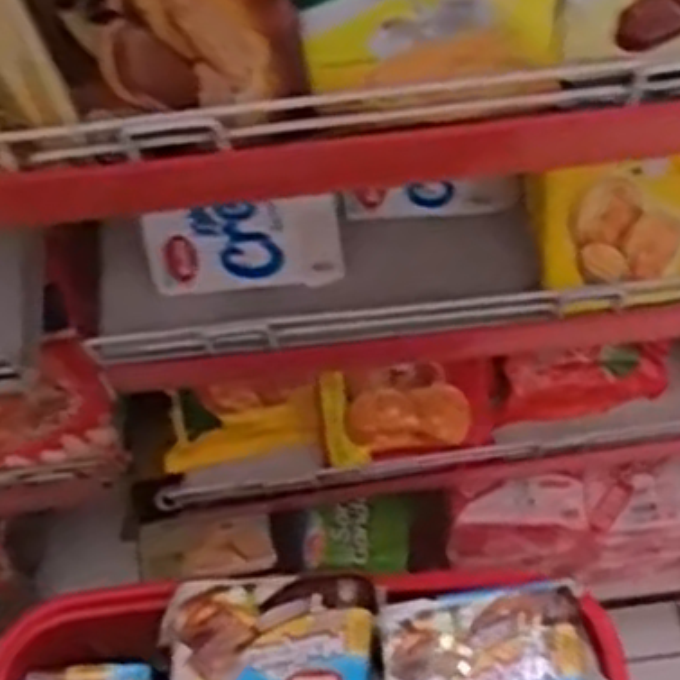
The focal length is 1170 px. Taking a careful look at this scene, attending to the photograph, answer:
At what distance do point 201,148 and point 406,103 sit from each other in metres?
0.093

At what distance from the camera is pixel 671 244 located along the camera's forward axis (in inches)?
28.63

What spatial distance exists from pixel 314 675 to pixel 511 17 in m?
0.387

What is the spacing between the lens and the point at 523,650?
0.654 m

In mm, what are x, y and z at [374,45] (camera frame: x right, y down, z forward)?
(15, -125, 494)

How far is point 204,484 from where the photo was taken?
0.976 m

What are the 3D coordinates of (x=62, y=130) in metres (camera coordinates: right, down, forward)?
(-0.118, -0.089, 0.511)

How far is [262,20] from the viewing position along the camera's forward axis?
1.575ft

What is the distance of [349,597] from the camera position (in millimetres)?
695

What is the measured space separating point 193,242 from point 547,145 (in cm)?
27.7

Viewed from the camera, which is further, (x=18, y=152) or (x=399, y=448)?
(x=399, y=448)

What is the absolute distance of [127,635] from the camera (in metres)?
0.759

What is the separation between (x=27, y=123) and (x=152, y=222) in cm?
24.0

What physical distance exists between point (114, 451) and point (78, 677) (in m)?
0.265

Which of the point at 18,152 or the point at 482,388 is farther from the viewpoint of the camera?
the point at 482,388

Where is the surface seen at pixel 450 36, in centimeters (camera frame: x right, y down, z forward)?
(4.7, -13.0, 49.5)

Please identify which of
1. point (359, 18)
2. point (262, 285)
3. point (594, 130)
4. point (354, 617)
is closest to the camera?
point (359, 18)

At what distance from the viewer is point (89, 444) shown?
0.975 metres

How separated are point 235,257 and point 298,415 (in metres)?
0.245

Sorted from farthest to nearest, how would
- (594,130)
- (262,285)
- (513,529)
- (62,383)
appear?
1. (513,529)
2. (62,383)
3. (262,285)
4. (594,130)

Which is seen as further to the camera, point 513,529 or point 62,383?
point 513,529

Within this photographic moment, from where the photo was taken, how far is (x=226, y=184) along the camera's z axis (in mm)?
555

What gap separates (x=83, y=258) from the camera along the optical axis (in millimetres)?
879
